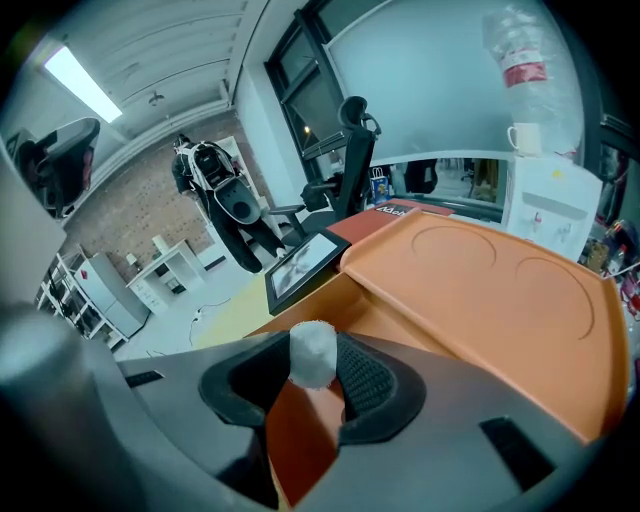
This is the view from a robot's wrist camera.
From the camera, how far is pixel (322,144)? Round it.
57 inches
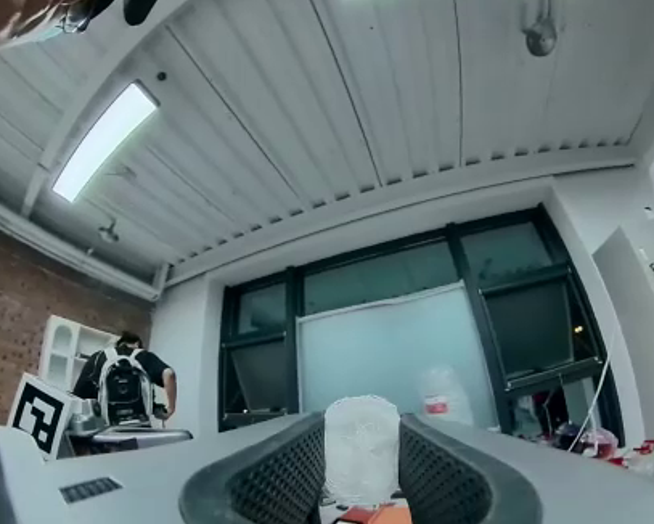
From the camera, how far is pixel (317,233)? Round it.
91 inches
